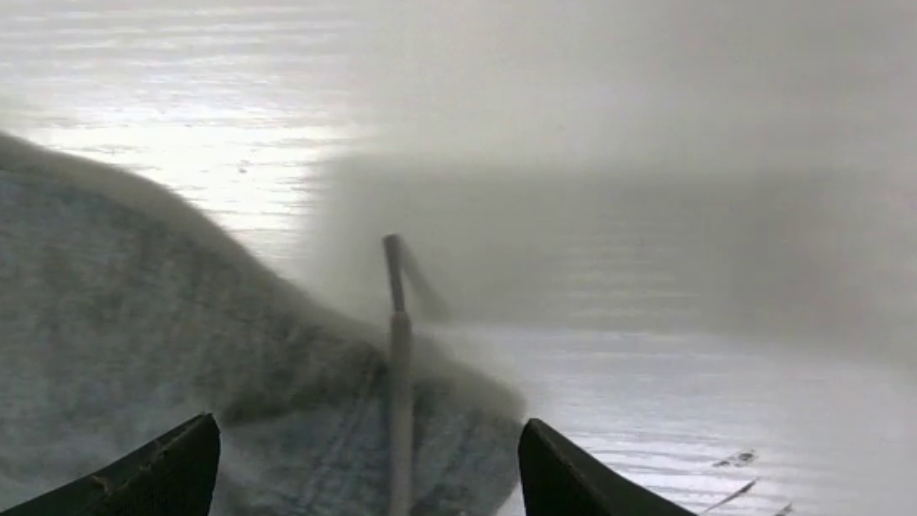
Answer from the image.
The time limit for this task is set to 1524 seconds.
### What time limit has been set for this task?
The time limit is 1524 seconds.

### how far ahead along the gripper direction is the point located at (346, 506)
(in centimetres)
1.0

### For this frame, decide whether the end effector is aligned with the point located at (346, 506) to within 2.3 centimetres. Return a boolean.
False

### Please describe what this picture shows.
A bluish-grey piece of fabric lies on a pale, shiny surface, with a thin grey rod extending over it and two dark gripper fingers visible at the bottom edge.

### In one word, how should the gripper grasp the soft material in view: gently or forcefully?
Gently.

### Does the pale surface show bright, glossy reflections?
Yes, it does.

